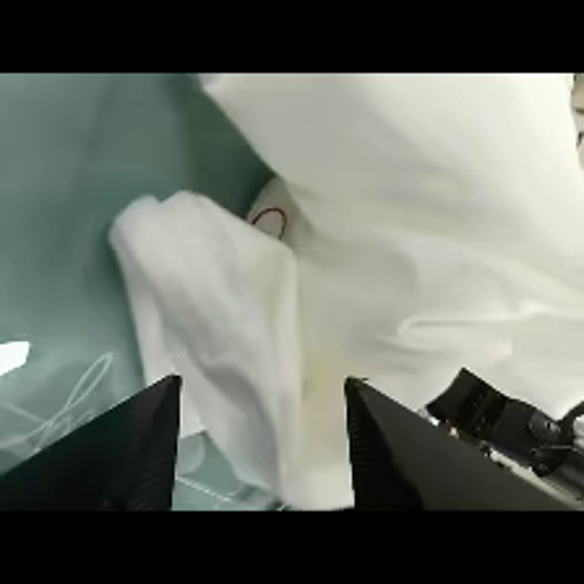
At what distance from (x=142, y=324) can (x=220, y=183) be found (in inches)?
2.35

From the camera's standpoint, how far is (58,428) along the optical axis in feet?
0.67

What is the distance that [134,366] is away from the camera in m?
0.23

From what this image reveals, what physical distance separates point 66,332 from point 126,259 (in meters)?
0.03

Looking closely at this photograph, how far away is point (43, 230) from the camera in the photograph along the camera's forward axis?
167 millimetres

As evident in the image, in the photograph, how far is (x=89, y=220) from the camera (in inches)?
7.14

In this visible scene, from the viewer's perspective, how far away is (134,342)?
0.22 metres

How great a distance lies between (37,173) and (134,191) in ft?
0.13

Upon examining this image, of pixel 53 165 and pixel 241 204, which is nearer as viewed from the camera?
pixel 53 165

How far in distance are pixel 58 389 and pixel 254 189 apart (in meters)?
0.11

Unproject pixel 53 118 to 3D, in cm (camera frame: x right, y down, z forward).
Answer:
(-5.5, -4.6, 15.7)

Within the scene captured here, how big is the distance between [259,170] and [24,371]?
0.391ft

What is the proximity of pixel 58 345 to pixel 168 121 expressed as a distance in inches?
3.01

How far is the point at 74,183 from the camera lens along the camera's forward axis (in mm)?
171

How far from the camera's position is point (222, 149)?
22.2 cm

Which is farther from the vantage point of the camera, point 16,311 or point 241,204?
point 241,204

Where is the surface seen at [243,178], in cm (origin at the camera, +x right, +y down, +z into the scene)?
(-1.1, -4.8, 24.1)

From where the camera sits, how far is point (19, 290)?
6.59 inches

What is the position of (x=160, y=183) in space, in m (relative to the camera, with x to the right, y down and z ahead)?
(-0.036, -0.038, 0.203)

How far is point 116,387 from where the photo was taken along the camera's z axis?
223 mm
